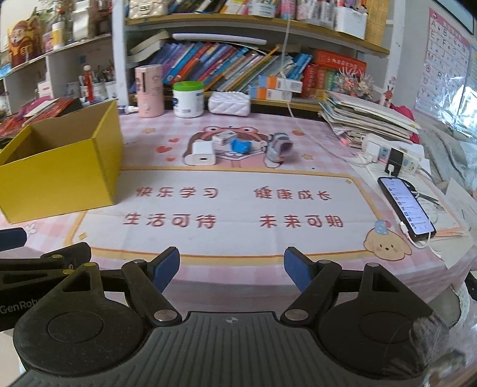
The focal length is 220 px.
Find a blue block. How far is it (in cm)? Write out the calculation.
Location: (240, 147)
Endpoints: (230, 144), (250, 148)
Size in the image = sqrt((250 - 230)^2 + (148 - 144)^2) = 20 px
Actual size: about 4.5 cm
Distance = focal length * actual size / size in the image = 220 * 4.5 / 20 = 49.5 cm
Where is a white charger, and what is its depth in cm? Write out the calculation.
Location: (201, 156)
Endpoints: (191, 153), (214, 153)
Size in the image = 214 - 191 = 23 px
Actual size: about 4.5 cm
Distance = focal length * actual size / size in the image = 220 * 4.5 / 23 = 43.0 cm
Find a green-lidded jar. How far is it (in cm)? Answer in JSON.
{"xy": [188, 100], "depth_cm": 60.1}
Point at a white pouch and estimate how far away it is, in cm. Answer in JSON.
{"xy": [229, 104], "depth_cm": 63.3}
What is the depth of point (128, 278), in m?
0.08
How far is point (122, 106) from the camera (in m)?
0.67
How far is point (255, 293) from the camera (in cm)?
24.0
